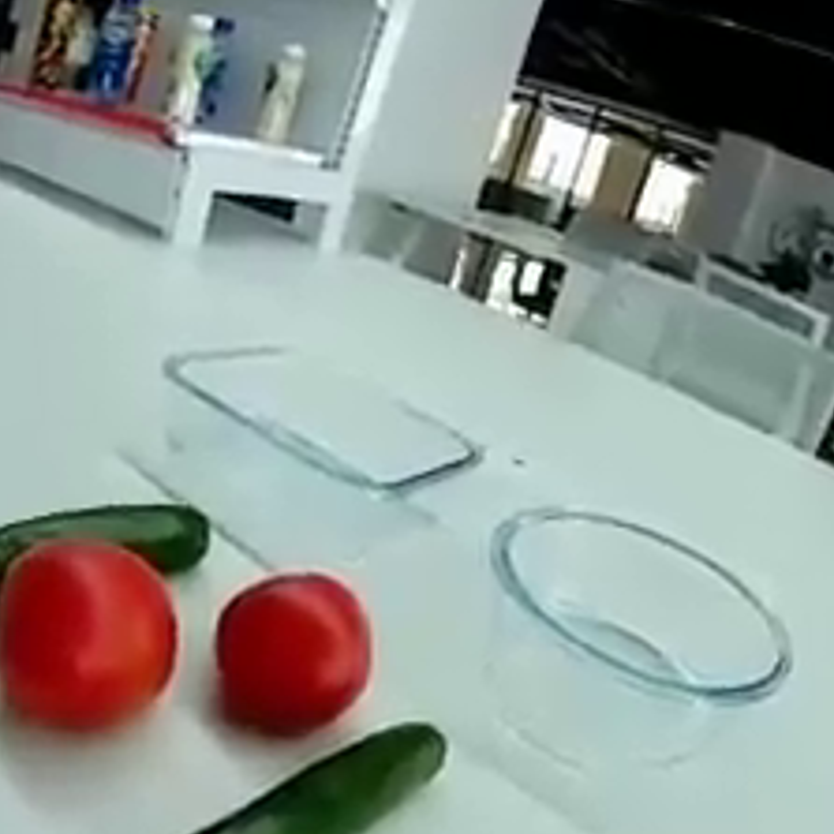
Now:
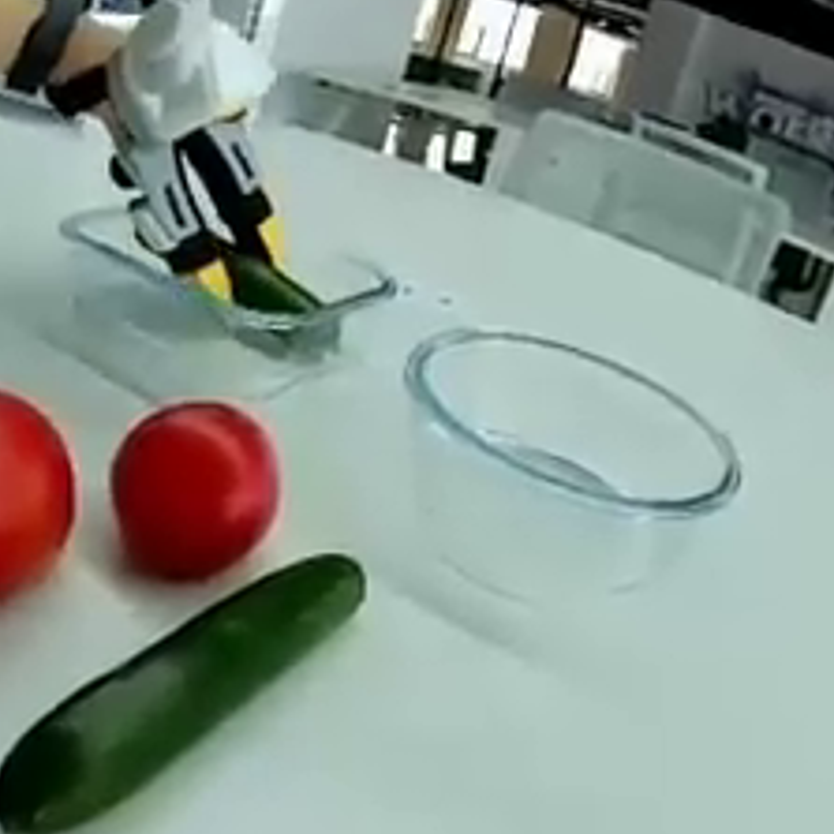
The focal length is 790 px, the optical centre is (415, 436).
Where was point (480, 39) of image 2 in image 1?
[551, 165]
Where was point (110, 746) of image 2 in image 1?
out of view
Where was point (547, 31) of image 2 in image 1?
[617, 161]
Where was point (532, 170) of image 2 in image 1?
[601, 315]
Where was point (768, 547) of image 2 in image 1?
[811, 719]
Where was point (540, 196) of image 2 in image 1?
[608, 343]
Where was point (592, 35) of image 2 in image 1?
[661, 167]
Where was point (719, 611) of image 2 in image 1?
[762, 781]
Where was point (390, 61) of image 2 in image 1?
[466, 190]
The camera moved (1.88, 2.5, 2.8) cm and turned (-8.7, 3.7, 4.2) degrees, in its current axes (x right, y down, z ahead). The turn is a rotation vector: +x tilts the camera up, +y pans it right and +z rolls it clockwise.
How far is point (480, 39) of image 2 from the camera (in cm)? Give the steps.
Match in image 1: (551, 165)
Lens distortion: too large to triangulate
Depth by eye ≈ 605.7 cm
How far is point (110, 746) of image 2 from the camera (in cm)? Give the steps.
Match in image 1: out of view, so can't triangulate
Depth by eye ≈ 19.0 cm
